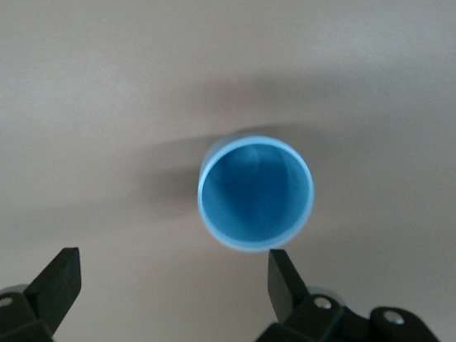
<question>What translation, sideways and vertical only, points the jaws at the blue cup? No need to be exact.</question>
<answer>Right: 0.07 meters and up: 0.01 meters</answer>
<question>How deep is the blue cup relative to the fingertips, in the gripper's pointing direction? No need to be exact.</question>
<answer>~0.14 meters</answer>
